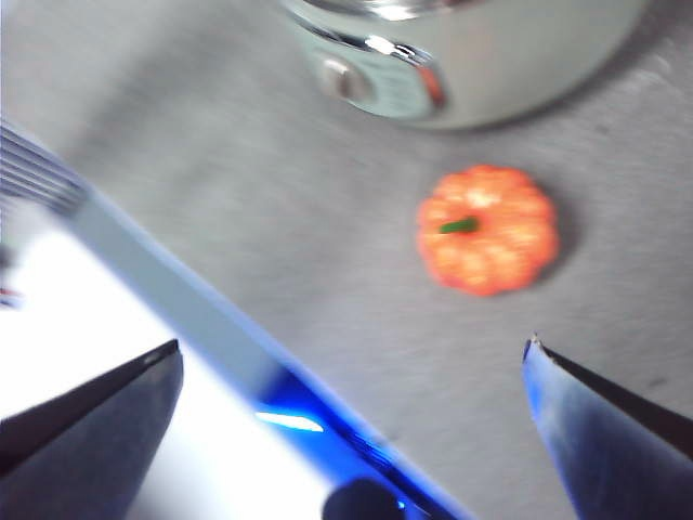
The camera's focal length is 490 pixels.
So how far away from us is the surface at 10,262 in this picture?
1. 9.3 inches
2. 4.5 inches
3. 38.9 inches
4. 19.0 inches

4

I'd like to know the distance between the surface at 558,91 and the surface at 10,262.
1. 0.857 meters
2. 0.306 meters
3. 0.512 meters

3

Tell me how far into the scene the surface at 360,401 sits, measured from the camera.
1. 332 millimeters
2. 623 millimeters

1

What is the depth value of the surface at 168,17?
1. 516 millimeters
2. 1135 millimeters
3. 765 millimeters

1

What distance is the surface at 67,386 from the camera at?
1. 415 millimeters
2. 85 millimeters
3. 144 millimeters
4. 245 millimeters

1

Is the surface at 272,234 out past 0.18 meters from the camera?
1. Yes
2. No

1

